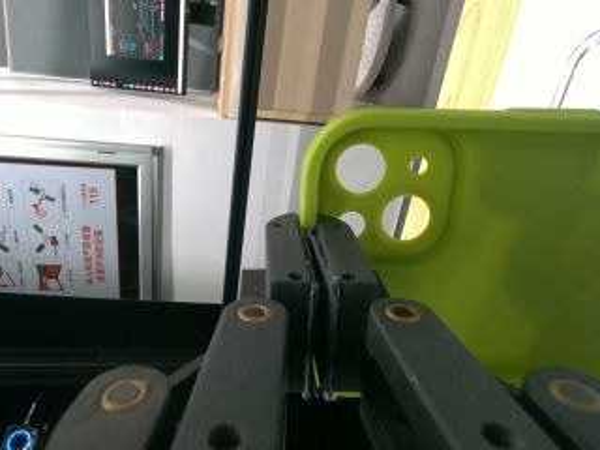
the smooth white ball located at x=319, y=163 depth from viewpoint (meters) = Not visible.
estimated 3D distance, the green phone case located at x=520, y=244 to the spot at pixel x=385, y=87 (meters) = 1.81
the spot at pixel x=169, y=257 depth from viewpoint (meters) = 1.34
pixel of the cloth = No cloth visible.
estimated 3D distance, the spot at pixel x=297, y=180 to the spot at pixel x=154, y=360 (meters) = 0.71
